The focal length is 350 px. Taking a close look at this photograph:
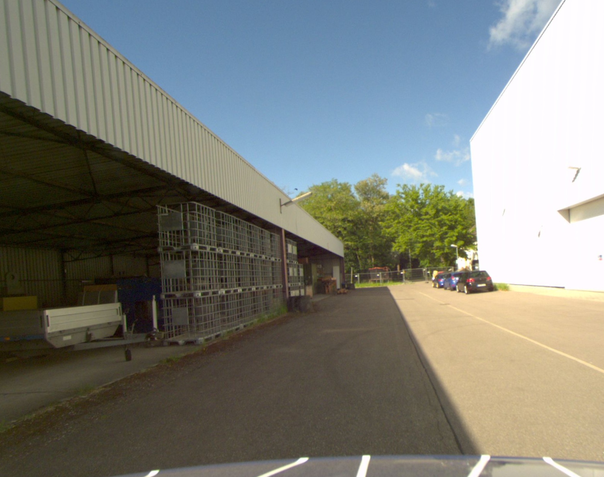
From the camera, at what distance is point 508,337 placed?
7734mm

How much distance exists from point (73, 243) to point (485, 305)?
2255 cm

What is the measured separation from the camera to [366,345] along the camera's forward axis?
8.19 meters

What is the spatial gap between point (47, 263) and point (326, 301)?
15899mm

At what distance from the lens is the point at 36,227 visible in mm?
18223

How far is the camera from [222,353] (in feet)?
27.6

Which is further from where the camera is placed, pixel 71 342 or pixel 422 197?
pixel 422 197

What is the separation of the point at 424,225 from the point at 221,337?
44576 mm

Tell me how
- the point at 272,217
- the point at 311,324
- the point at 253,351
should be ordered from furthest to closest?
the point at 272,217 > the point at 311,324 > the point at 253,351

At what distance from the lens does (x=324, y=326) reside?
11704mm

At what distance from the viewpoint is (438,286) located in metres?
30.8

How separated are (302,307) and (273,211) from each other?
14.2 feet

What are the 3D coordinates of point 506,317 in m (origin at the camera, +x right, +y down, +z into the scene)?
(7.00, 2.65, 10.74)

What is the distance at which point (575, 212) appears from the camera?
16.7 meters

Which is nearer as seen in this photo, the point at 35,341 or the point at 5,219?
the point at 35,341

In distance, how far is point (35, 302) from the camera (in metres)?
18.2

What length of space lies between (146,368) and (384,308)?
11525 mm

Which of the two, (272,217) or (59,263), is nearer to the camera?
(272,217)

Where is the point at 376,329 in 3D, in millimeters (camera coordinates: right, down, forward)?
(2350, 2769, 10313)

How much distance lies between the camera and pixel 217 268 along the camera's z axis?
1133 centimetres

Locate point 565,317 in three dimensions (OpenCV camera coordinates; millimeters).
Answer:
(8203, 2372, 9449)

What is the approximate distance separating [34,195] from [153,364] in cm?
920

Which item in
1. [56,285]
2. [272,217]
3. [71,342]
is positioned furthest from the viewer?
[56,285]
